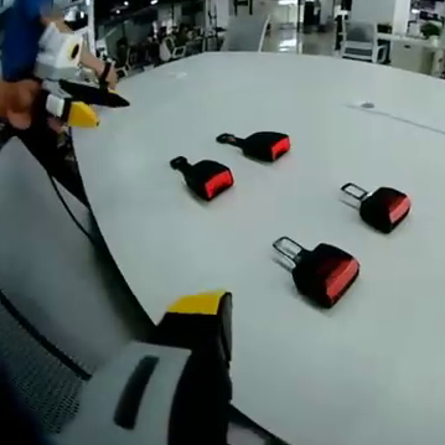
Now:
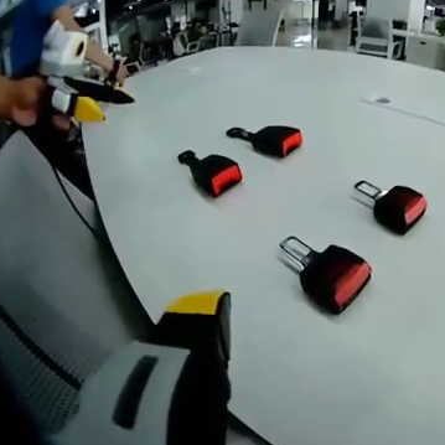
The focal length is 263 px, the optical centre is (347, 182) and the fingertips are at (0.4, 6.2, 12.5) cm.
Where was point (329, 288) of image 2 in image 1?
[321, 284]
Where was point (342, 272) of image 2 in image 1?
[332, 268]
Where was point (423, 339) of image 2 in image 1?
[412, 332]
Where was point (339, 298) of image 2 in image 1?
[329, 293]
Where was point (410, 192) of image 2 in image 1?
[395, 193]
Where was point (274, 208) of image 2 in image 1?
[265, 211]
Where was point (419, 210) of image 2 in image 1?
[403, 209]
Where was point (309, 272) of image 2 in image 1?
[300, 269]
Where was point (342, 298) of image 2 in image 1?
[333, 293]
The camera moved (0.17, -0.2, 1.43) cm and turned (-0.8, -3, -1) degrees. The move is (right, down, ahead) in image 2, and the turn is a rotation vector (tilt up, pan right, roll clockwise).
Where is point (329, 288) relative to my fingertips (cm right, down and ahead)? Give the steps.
Same point in image 1: (321, 284)
Lens distortion: small
Corrected for the turn = (321, 284) rotated by (0.8, 3, 1) degrees = (333, 279)
Disparity in y = 279 - 288 = -9 px, too small to triangulate
Estimated depth ≈ 19.2 cm
Right of the camera ≈ -1.4 cm
Down from the camera ≈ 8.2 cm
From the fingertips = (right, down, depth) - fingertips = (-1.4, 8.2, 19.2) - (0.4, 6.2, 12.5) = (-1.8, 2.0, 6.7) cm
Between the fingers? no
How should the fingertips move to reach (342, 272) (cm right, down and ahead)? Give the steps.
Same point in image 1: (332, 268)
Lens distortion: small
Corrected for the turn = (332, 268) rotated by (0.8, 3, 1) degrees = (344, 264)
Disparity in y = 264 - 272 = -8 px, too small to triangulate
Estimated depth ≈ 20.2 cm
Right of the camera ≈ -0.4 cm
Down from the camera ≈ 7.2 cm
From the fingertips = (right, down, depth) - fingertips = (-0.4, 7.2, 20.2) - (0.4, 6.2, 12.5) = (-0.8, 1.0, 7.7) cm
Between the fingers? no
